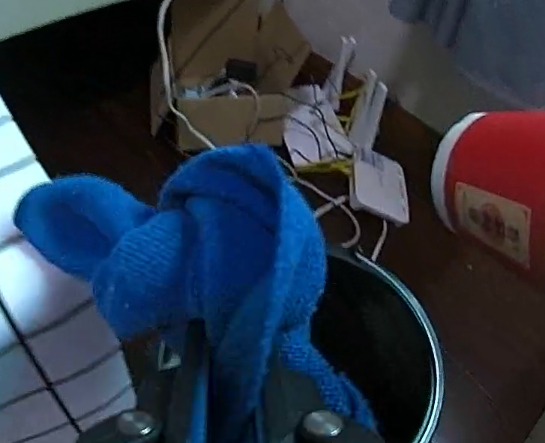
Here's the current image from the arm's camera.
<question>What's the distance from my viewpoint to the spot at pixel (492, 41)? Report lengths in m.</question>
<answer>Approximately 0.515 metres.</answer>
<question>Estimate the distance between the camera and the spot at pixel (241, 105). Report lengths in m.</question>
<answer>It's 0.792 metres away.</answer>
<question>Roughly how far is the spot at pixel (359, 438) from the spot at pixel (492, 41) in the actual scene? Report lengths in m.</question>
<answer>approx 0.586 metres</answer>
